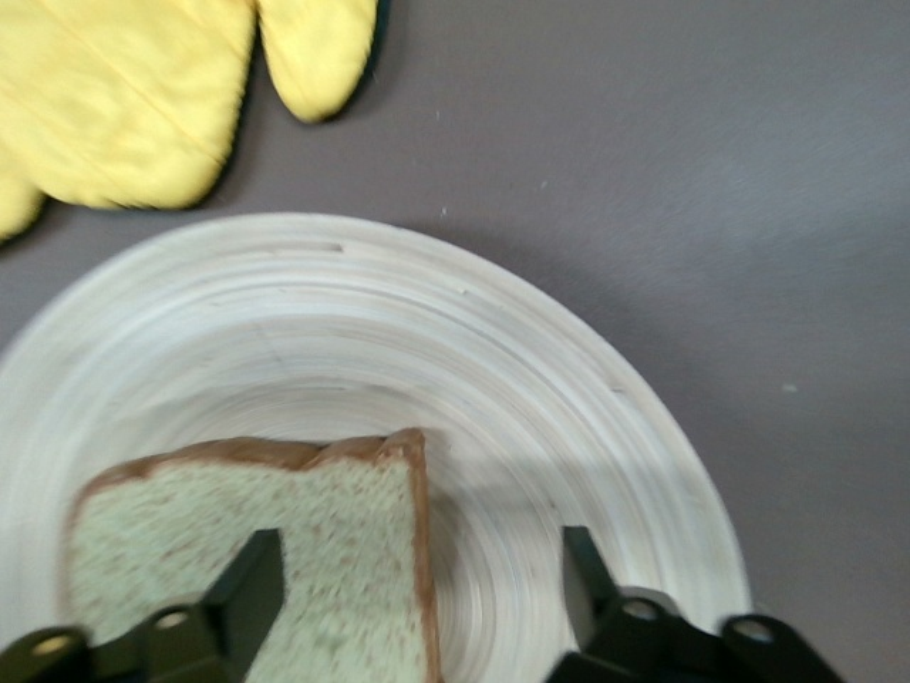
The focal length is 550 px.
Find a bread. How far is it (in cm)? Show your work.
Pixel: (157, 527)
Opposite edges: (64, 574), (427, 556)
Size in pixels = sqrt((427 - 64)**2 + (574 - 556)**2) = 363 px
Real size ~ 13.9 cm
Distance = focal length * real size / size in pixels = 550 * 13.9 / 363 = 21.1 cm
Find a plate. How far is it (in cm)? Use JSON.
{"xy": [282, 326], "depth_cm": 21.0}
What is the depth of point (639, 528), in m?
0.205
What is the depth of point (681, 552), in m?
0.202
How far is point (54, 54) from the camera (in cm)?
19.6
